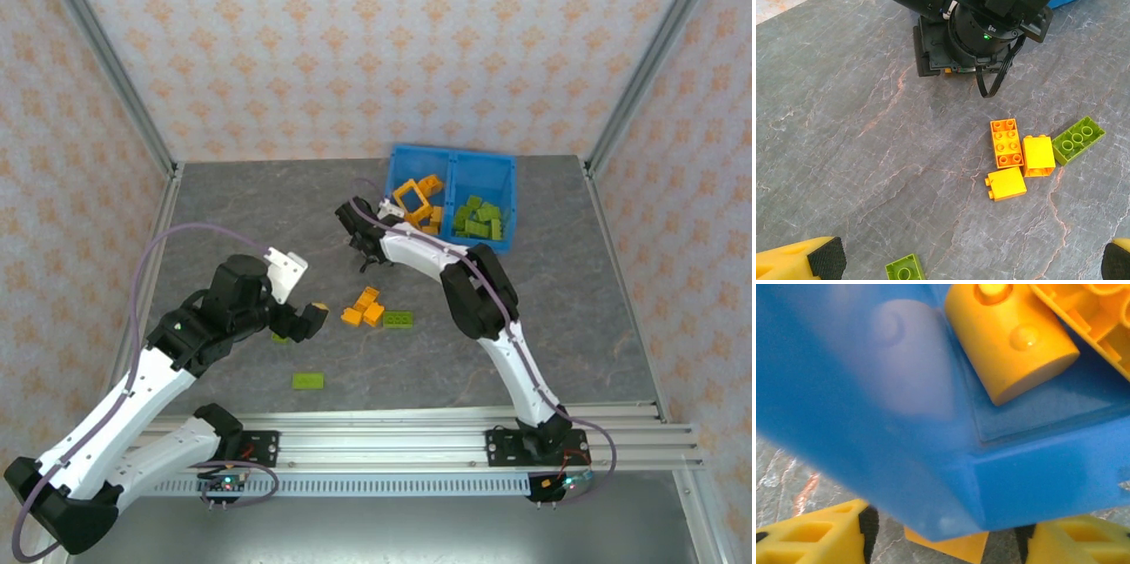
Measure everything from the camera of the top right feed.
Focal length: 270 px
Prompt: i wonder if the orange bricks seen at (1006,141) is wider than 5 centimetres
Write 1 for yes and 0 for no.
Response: 0

